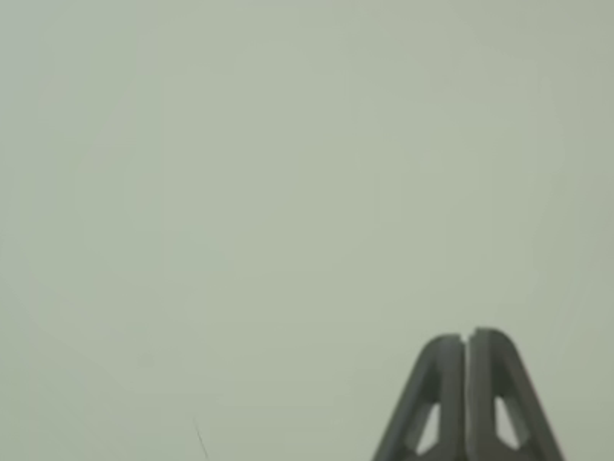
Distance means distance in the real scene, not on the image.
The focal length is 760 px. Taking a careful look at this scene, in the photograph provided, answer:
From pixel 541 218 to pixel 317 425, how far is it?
36.7 cm

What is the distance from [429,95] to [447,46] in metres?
0.047

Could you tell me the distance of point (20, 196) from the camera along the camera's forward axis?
86.2cm

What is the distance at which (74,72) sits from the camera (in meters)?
0.808

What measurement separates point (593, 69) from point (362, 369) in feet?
1.336

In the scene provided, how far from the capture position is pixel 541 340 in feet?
2.737

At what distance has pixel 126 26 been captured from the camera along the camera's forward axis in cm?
78.4

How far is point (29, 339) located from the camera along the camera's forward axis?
925mm

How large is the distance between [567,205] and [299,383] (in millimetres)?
369

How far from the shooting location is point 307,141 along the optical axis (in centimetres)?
80.0

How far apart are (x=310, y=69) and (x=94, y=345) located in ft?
1.324

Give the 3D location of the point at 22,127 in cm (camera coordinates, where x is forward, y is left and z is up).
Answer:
(83.5, 27.5, 9.4)

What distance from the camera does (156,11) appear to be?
77.4 cm

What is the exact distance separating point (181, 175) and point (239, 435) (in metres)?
0.324

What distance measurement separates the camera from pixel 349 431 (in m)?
0.919

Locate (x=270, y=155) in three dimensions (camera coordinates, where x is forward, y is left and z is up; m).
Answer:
(0.811, 0.035, 0.072)

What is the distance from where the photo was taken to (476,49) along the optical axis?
2.447 feet

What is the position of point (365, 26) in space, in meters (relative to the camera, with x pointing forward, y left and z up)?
(0.754, -0.056, 0.184)
